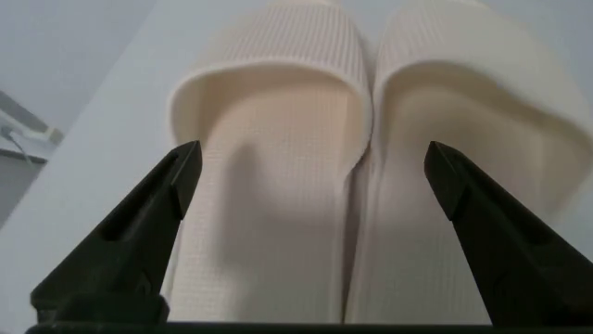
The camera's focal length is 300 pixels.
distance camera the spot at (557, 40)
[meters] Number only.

0.211

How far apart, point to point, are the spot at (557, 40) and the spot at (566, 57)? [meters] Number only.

0.014

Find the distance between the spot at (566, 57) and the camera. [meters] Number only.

0.209

